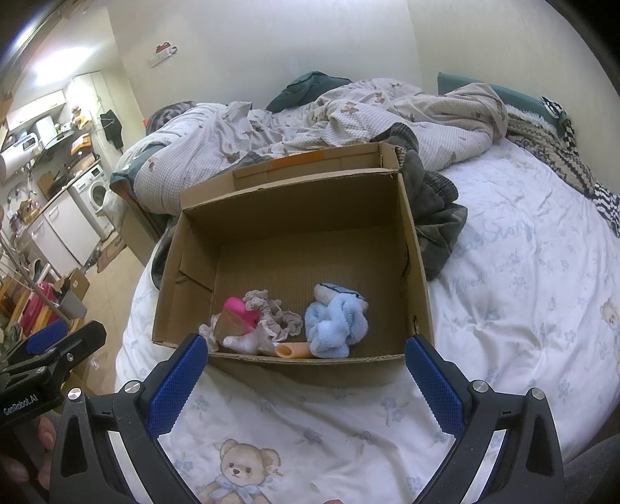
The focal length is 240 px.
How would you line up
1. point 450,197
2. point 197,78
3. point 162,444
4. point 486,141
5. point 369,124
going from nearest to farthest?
point 162,444 < point 450,197 < point 369,124 < point 486,141 < point 197,78

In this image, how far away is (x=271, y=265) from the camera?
1.120 ft

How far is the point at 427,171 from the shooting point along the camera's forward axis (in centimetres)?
32.5

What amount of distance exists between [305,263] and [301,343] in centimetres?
13.1

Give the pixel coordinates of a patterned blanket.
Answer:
(554,154)

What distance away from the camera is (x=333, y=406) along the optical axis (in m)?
0.218

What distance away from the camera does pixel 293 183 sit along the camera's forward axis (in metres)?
0.253

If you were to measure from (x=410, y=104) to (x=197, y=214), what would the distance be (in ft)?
2.741

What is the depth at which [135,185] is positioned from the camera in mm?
477

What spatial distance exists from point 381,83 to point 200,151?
1.151 metres

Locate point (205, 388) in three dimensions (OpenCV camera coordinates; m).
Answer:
(-0.132, 0.155, 0.259)

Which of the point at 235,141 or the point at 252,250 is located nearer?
the point at 252,250

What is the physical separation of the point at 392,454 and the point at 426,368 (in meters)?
0.167

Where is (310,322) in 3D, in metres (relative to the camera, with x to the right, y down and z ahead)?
(0.003, 0.059, 0.257)

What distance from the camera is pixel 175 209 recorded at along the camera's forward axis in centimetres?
51.9

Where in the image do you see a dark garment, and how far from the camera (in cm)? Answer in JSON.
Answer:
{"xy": [433, 209], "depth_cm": 29.9}

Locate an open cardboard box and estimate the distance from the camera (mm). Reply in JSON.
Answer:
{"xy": [294, 209], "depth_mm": 296}

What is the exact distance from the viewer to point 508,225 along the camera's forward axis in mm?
319

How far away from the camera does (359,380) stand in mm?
232

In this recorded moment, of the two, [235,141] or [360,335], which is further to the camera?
[235,141]
